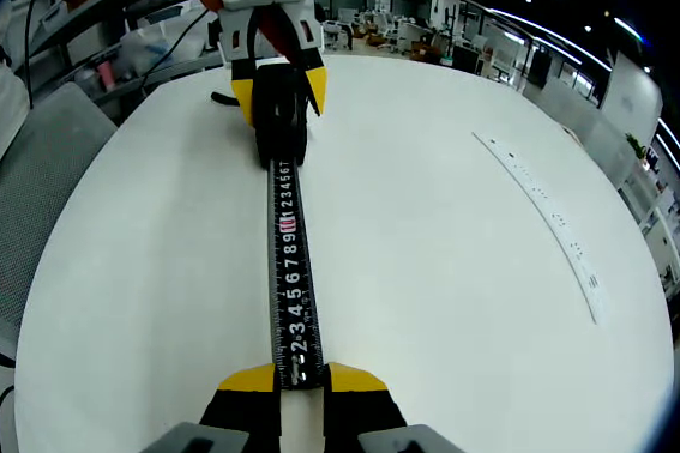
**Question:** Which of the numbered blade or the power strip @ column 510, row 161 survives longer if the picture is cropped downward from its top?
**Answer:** The numbered blade.

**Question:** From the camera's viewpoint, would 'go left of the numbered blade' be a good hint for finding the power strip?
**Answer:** No.

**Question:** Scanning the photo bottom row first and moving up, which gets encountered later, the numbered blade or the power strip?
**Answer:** The power strip.

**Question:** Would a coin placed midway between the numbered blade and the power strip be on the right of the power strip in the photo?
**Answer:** No.

